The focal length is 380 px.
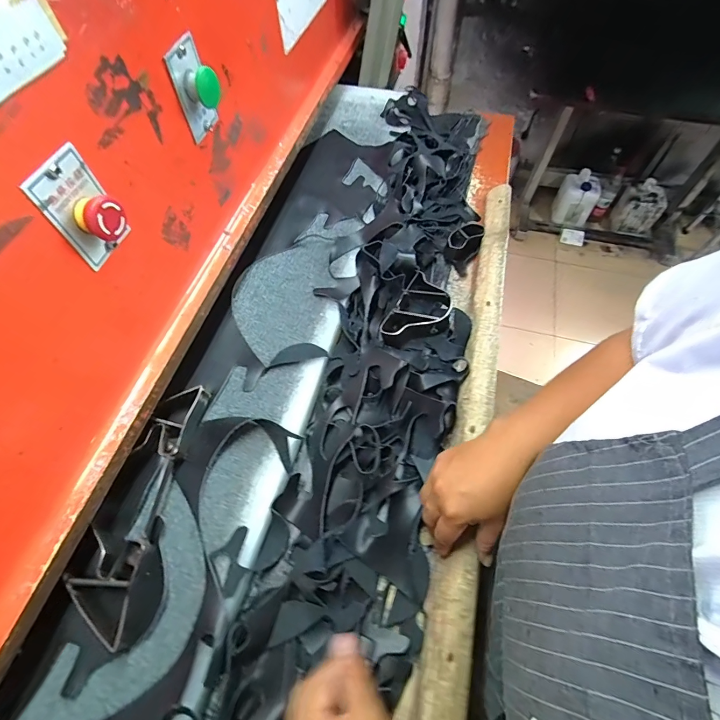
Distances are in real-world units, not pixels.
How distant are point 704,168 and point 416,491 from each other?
94.05 inches

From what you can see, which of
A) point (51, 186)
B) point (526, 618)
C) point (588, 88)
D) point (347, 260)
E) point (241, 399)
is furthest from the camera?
point (588, 88)

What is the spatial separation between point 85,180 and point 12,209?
70 millimetres

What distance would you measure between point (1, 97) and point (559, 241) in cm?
218.0

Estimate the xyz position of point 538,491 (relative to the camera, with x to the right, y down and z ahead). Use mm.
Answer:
(127, 93, 269)

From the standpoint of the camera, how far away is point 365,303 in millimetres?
580

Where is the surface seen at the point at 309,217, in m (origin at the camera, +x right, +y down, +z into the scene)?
(-0.091, -0.256, 0.681)

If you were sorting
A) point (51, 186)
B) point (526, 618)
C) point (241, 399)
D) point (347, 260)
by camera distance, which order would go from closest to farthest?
point (526, 618)
point (51, 186)
point (241, 399)
point (347, 260)

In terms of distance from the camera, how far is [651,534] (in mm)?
194

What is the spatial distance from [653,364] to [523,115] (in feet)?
6.77

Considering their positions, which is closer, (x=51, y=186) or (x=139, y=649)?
(x=51, y=186)

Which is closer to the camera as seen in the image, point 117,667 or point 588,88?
point 117,667

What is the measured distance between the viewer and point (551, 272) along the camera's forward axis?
6.059 feet

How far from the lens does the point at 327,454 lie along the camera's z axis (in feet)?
1.55

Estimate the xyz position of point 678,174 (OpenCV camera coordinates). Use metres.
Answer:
(1.544, -0.900, 1.837)

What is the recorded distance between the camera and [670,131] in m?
1.76

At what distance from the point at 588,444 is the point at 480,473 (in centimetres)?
11.9

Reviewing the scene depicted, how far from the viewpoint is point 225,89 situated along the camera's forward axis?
48.7 centimetres

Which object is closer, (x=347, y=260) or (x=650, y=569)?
(x=650, y=569)

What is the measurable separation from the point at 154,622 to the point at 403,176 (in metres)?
0.73

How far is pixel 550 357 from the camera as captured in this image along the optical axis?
173.8cm

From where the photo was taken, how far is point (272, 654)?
0.39 metres

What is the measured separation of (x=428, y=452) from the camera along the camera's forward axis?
47.1 cm
